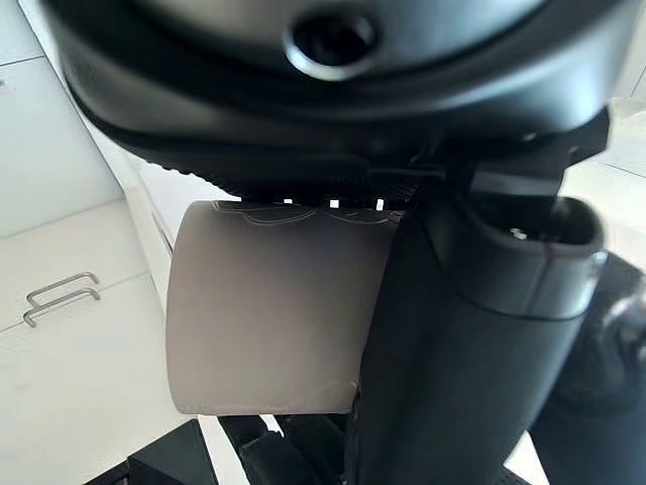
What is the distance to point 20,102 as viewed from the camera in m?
0.708

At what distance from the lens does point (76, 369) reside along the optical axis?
51.1cm

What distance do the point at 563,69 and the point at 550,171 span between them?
0.054 feet

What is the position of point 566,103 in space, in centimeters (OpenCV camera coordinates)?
(3.5, -2.3, 4.7)

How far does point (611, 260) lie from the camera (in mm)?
68

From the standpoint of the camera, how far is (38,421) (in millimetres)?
453

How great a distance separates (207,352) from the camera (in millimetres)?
86

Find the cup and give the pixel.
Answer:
(267, 308)

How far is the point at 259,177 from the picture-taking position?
7.1 cm

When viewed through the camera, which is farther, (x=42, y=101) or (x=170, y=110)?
(x=42, y=101)

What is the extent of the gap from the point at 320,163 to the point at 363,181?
0.014 meters

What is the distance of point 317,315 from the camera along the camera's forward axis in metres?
0.087

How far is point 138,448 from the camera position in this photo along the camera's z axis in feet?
1.372

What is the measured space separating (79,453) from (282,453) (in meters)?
0.486

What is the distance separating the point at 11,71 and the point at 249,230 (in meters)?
1.002

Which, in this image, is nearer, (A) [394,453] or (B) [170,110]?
(B) [170,110]

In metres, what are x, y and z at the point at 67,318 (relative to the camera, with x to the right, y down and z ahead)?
(-0.519, 0.121, 0.588)

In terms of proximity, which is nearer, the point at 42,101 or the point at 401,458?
the point at 401,458
